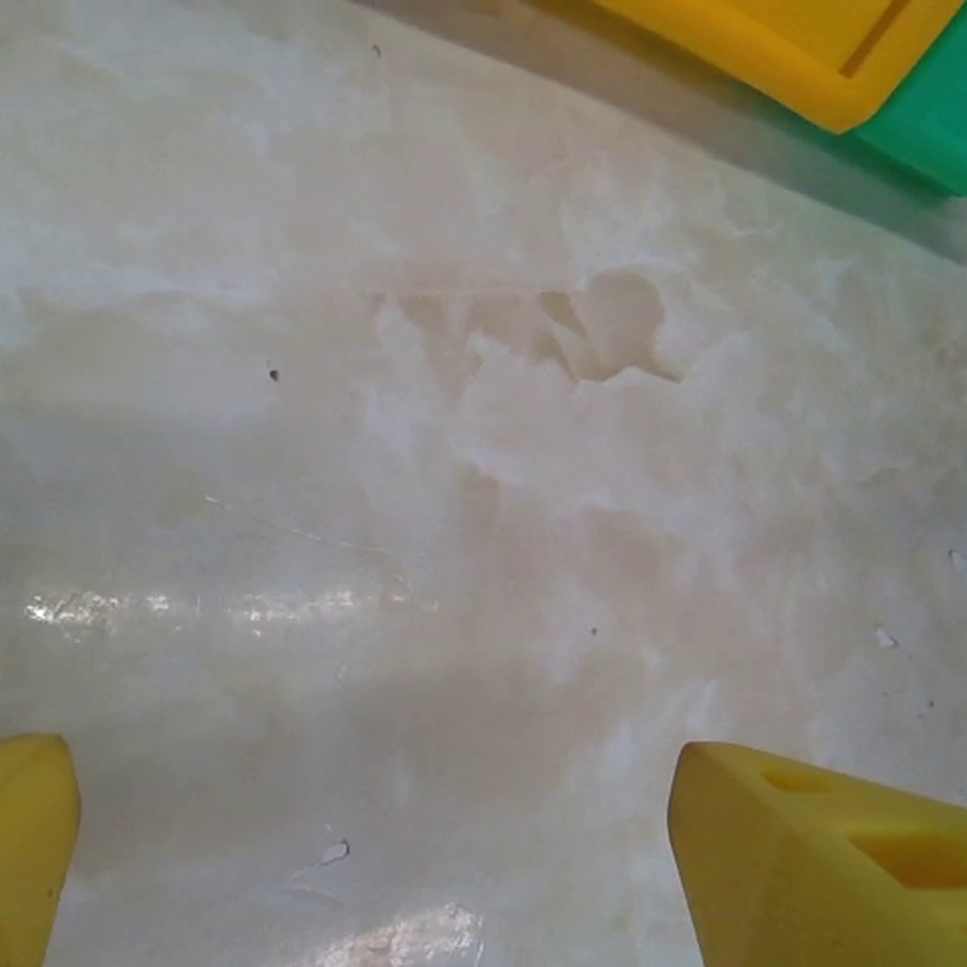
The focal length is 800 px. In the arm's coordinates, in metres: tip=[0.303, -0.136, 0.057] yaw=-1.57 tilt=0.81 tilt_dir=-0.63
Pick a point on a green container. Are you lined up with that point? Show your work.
Green container: at (951, 121)
Spot straight below the gripper: (236, 735)
Offset right in the picture ≈ 0.174 m
Offset up in the picture ≈ 0.147 m
Picture right, in the arm's axes = (cos(yaw), sin(yaw)) = (cos(-1.57), sin(-1.57)) = (0.001, -1.000)
Picture up, in the arm's axes = (-sin(yaw), cos(yaw)) = (1.000, 0.001)
Move = offset right × picture right + offset up × picture up = 0.174 × (0.001, -1.000) + 0.147 × (1.000, 0.001) = (0.147, -0.174) m
New position = tip + move = (0.303, -0.136) + (0.147, -0.174) = (0.450, -0.310) m
Length of the move = √(0.147² + (-0.174)²) = 0.228 m
Lined up (within 0.02 m)? 0.228 ≥ 0.02, so no
